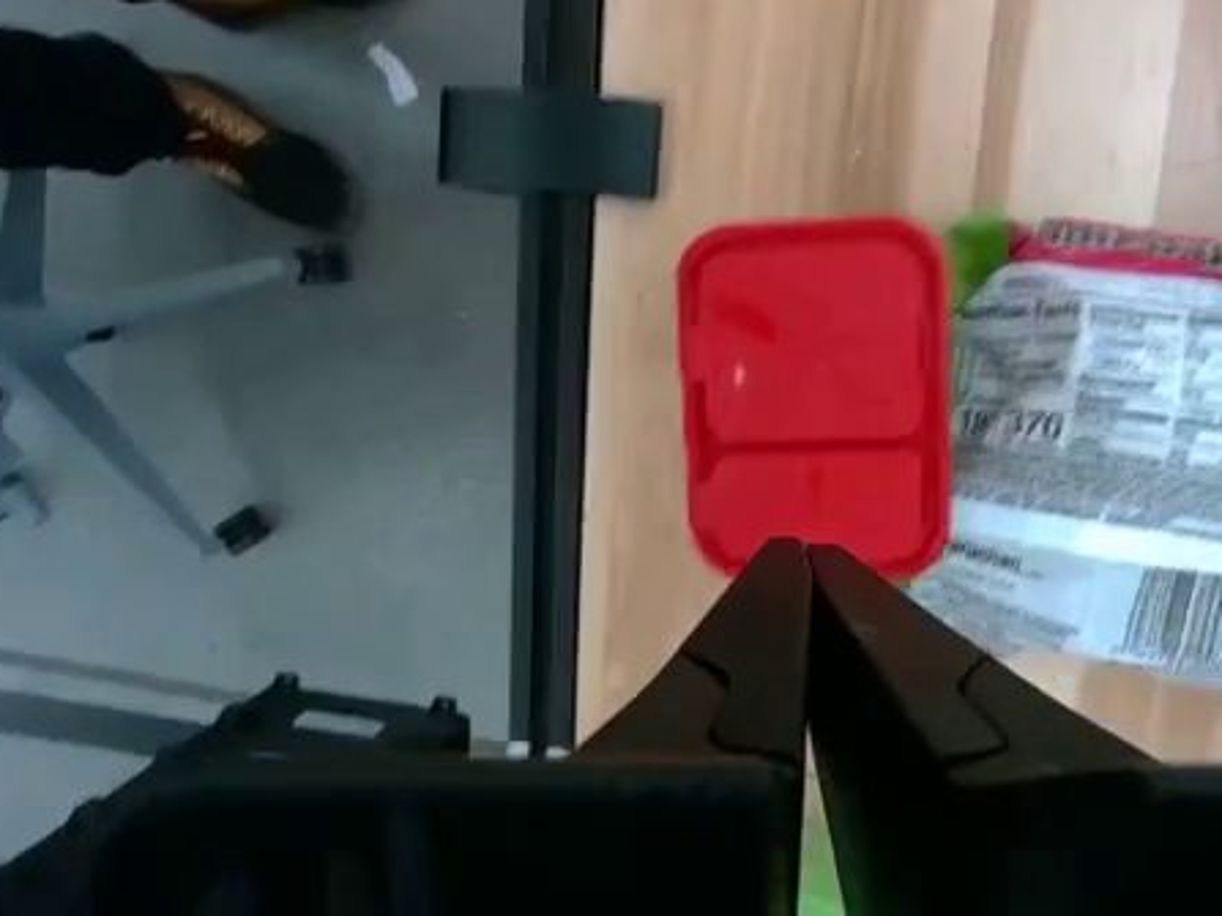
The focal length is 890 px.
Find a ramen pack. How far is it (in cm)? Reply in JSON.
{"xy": [1220, 466], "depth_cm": 18.5}
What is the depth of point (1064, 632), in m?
0.200
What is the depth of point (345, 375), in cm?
111.6
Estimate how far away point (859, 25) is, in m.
0.219
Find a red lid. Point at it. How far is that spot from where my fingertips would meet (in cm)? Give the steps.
Where the fingertips would meet: at (812, 580), depth ≈ 10.9 cm
Red lid: at (813, 400), depth ≈ 15.4 cm
Forward = object depth − fingertip depth = 15.4 − 10.9 = 4.5 cm
Right of the fingertips ≈ 0.4 cm
Down from the fingertips ≈ -2.3 cm
Total distance = √(forward² + right² + down²) = √(4.5² + 0.4² + (-2.3)²) = 5.1 cm
